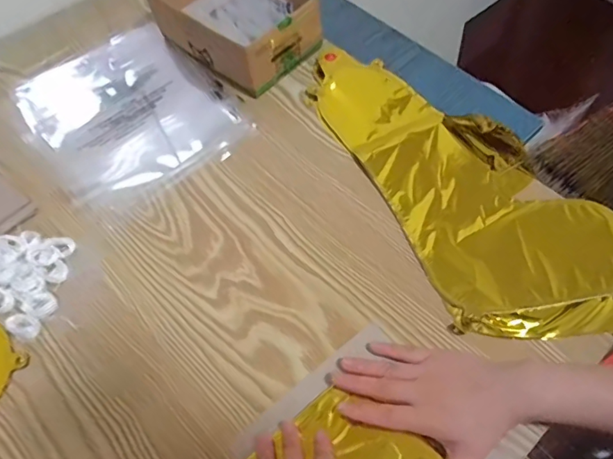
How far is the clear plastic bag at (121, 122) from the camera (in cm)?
57.3
